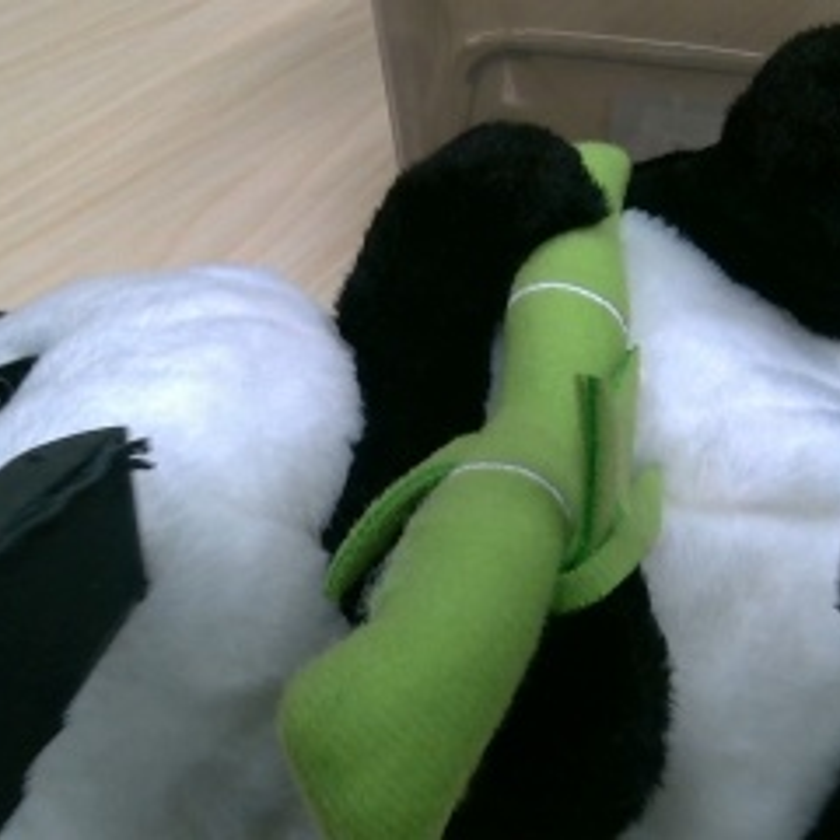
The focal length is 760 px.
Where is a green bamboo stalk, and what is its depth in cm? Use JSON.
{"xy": [509, 526], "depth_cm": 8.2}
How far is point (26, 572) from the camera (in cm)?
6.7
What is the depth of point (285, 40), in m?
0.337
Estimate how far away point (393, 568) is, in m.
0.080
